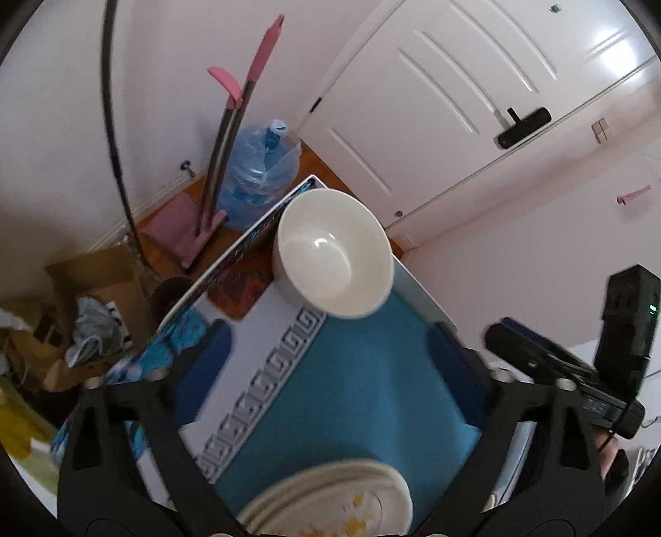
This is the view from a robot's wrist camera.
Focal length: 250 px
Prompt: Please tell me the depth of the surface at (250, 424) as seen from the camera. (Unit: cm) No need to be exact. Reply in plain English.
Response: Relative to the camera, the surface at (250, 424) sits at a depth of 18 cm.

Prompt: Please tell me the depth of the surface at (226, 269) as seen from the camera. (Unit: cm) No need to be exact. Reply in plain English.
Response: Relative to the camera, the surface at (226, 269) sits at a depth of 20 cm.

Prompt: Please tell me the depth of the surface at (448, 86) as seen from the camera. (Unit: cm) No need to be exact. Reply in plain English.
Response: Relative to the camera, the surface at (448, 86) sits at a depth of 72 cm.

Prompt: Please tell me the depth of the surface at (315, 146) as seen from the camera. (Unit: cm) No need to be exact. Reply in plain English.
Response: Relative to the camera, the surface at (315, 146) sits at a depth of 123 cm.

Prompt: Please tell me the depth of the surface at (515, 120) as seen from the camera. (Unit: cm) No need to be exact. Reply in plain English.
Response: Relative to the camera, the surface at (515, 120) sits at a depth of 65 cm.

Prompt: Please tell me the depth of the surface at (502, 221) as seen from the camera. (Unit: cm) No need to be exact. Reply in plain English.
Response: Relative to the camera, the surface at (502, 221) sits at a depth of 91 cm.

